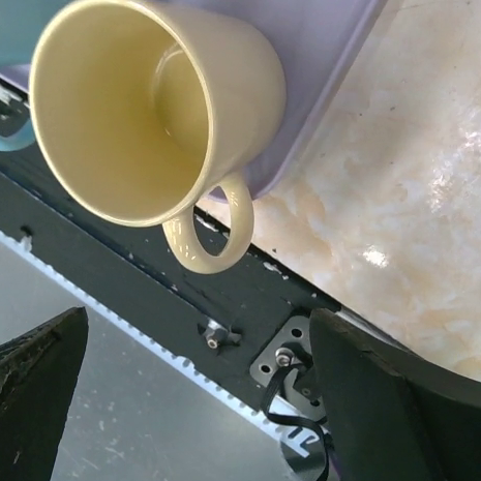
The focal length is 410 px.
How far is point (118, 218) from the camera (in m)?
0.162
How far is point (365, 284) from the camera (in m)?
0.237
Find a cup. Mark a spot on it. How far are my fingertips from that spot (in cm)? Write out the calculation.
Where the fingertips would meet: pixel (198, 306), depth: about 14.9 cm
Cup: pixel (157, 98), depth: about 22.2 cm
Forward = object depth - fingertip depth = 22.2 - 14.9 = 7.3 cm
Right of the fingertips: about -2.4 cm
Down from the fingertips: about -10.4 cm
Straight-line distance = sqrt(forward^2 + right^2 + down^2) = sqrt(7.3^2 + (-2.4)^2 + (-10.4)^2) = 12.9 cm
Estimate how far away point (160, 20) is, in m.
0.122
